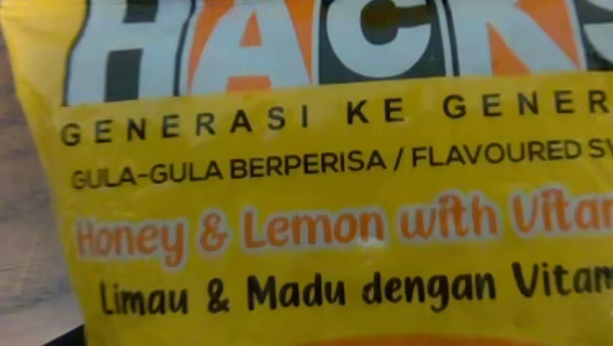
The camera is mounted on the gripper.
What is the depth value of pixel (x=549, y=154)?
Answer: 0.067 metres
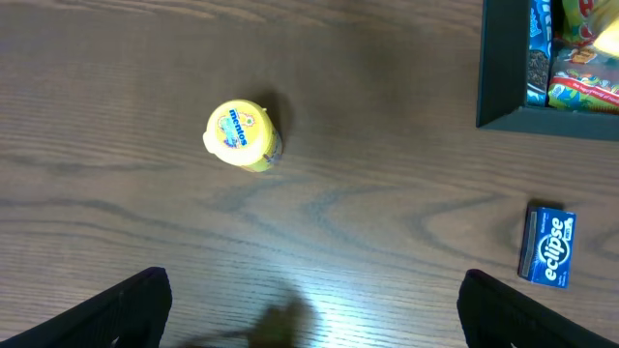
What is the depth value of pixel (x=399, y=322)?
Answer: 0.332 metres
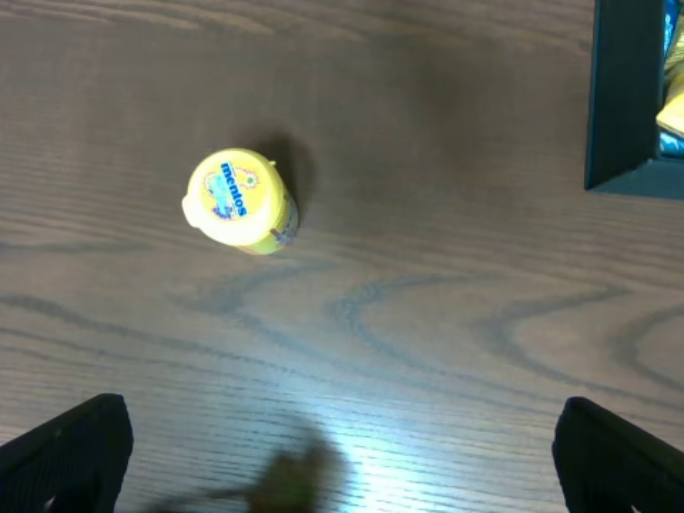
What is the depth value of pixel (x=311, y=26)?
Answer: 0.369 metres
